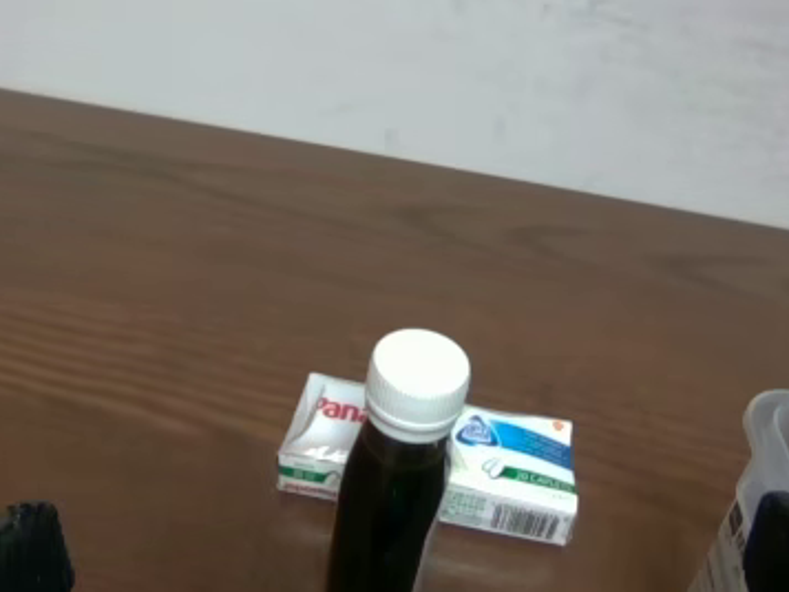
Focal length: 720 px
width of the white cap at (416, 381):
29 mm
